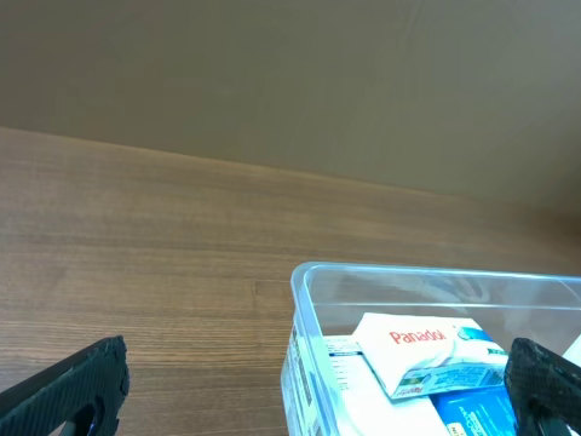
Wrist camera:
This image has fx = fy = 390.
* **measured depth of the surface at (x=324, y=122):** 59.8 centimetres
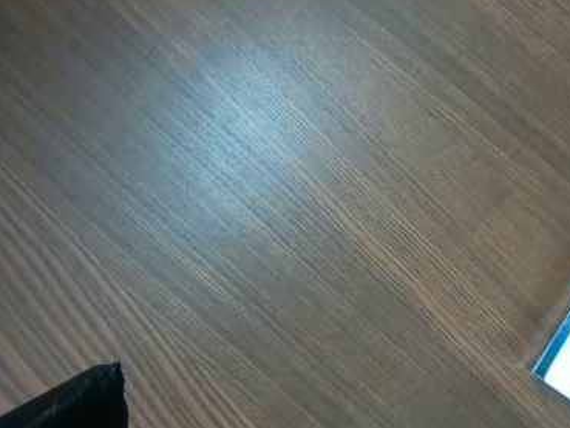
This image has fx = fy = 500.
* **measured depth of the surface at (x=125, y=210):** 33.9 centimetres
